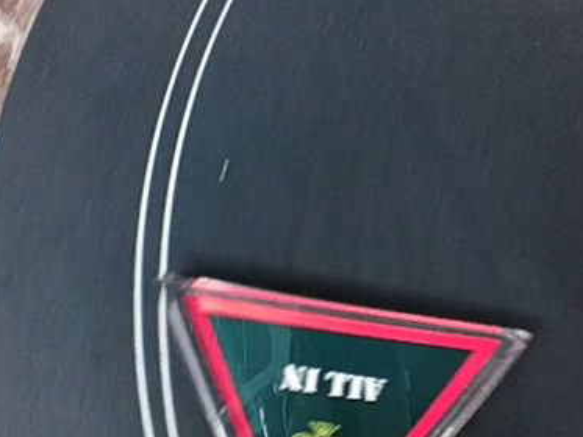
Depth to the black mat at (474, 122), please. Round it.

11 centimeters

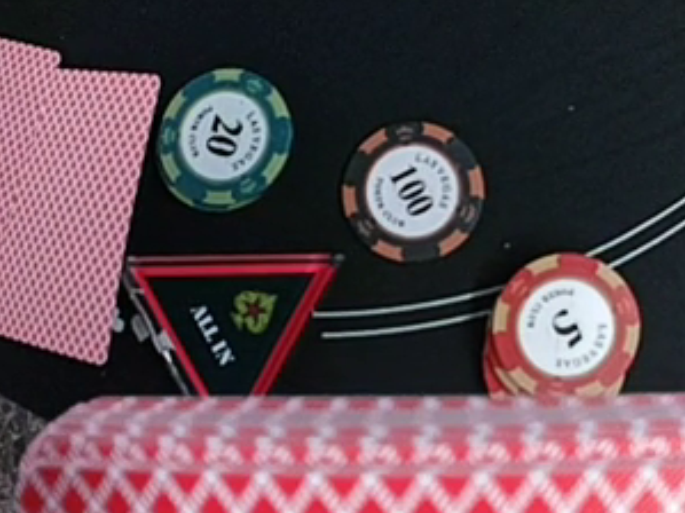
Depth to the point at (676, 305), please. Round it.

21 centimeters

